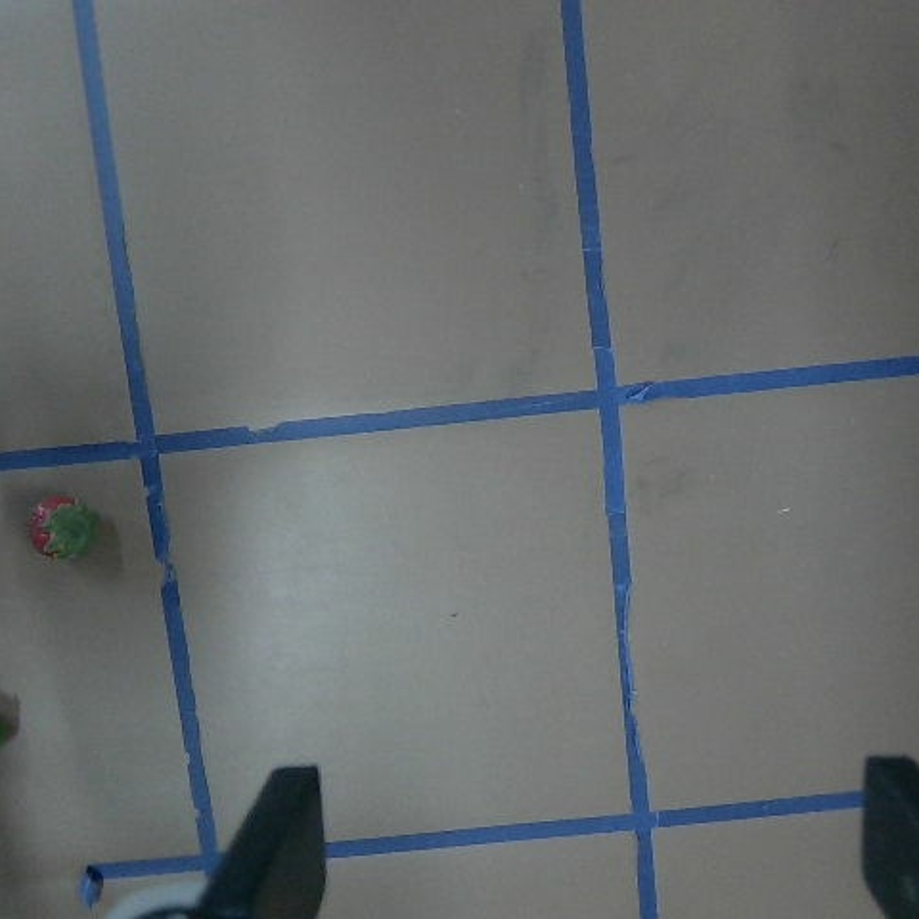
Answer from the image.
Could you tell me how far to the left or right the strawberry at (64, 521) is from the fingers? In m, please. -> 0.246 left
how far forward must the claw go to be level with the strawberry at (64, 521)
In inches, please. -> 11.4
